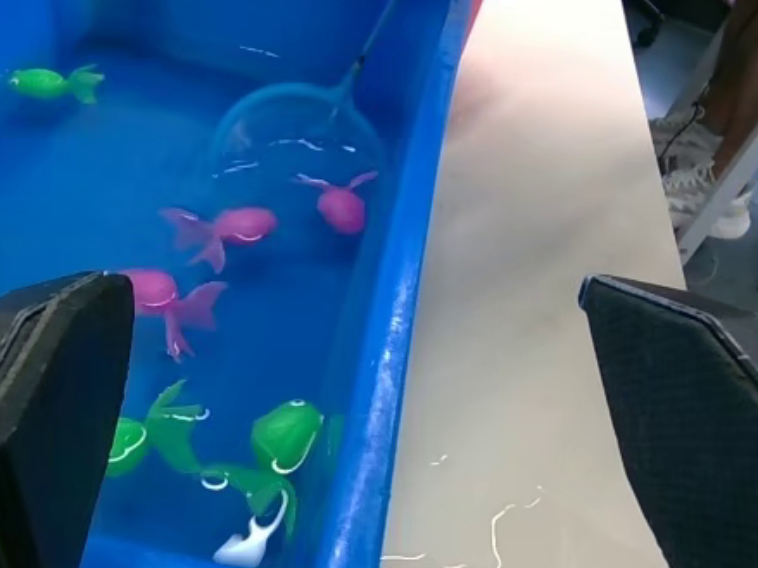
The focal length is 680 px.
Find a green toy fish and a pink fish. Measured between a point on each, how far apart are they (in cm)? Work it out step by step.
Green toy fish: pixel (282, 435), depth ≈ 18.8 cm
Pink fish: pixel (244, 227), depth ≈ 25.0 cm
Gap across the image ≈ 7.0 cm
Depth gap = 25.0 - 18.8 = 6.2 cm
Distance = √(gap across the image² + depth gap²) = √(7.0² + 6.2²) = 9.4 cm
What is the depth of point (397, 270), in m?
0.180
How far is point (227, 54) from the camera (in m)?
0.329
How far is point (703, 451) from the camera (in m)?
0.071
